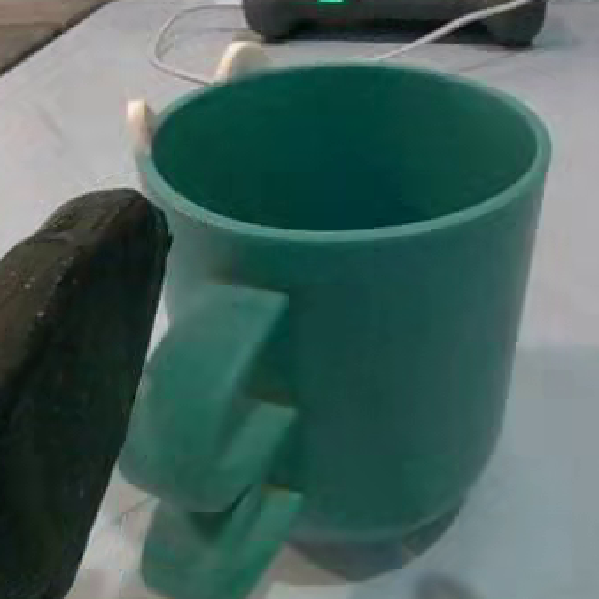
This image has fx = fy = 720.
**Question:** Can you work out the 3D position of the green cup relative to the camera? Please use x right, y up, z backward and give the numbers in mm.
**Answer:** [9, -27, -122]

